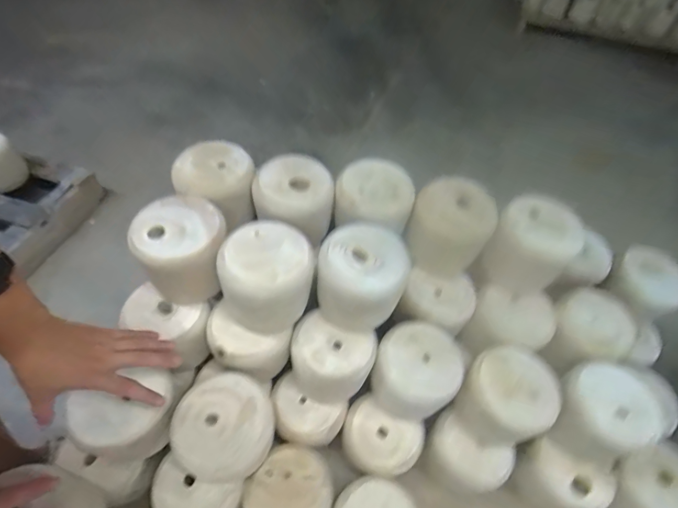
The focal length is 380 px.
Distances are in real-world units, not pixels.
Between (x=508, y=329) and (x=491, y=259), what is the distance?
5.79 inches

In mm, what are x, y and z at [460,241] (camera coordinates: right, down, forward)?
(202, -20, 630)

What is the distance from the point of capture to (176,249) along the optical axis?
544 mm

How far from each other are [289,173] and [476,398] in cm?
47.6

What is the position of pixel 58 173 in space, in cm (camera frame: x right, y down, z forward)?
(-79.8, -23.1, 108.2)

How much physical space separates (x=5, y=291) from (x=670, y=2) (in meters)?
2.150

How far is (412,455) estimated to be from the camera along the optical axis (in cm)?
62.7

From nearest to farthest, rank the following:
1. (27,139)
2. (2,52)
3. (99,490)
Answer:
1. (99,490)
2. (27,139)
3. (2,52)

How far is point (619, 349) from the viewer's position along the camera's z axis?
627 mm

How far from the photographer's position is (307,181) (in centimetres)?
62.9

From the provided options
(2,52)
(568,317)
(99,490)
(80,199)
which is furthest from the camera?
(2,52)

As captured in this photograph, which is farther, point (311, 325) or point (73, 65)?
point (73, 65)

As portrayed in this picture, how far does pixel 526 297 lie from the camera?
653 mm

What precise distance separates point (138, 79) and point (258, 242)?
1.577 metres

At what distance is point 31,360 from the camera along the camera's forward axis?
1.397 feet

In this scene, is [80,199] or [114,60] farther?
[114,60]

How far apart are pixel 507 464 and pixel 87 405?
25.04 inches

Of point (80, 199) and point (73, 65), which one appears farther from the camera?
point (73, 65)

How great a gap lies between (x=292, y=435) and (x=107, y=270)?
844 millimetres

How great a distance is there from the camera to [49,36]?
1.675 metres

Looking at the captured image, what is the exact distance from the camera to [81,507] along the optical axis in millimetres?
533

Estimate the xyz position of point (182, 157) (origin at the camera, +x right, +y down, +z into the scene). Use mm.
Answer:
(-259, -161, 630)

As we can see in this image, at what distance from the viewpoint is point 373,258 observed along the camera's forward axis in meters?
0.544
